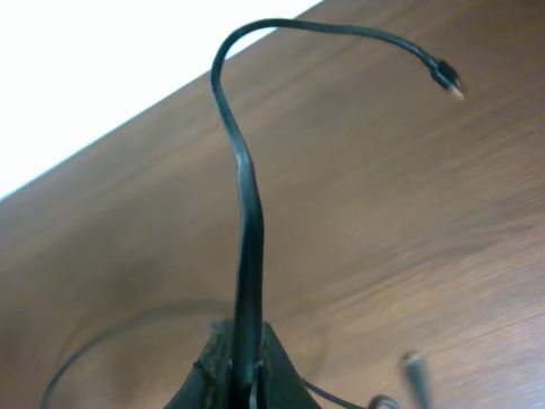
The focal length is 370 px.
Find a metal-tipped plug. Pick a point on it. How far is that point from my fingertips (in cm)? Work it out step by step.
Where the fingertips would meet: pixel (248, 339), depth ~ 9.5 cm
Metal-tipped plug: pixel (445, 74), depth ~ 45.2 cm
Ahead = object depth - fingertip depth = 45.2 - 9.5 = 35.7 cm
Right of the fingertips ~ 24.3 cm
Down from the fingertips ~ -19.5 cm
Total distance = sqrt(ahead**2 + right**2 + down**2) = sqrt(35.7**2 + 24.3**2 + (-19.5)**2) = 47.4 cm
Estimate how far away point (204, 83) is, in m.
0.593
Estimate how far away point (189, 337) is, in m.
0.458
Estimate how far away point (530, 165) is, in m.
0.385
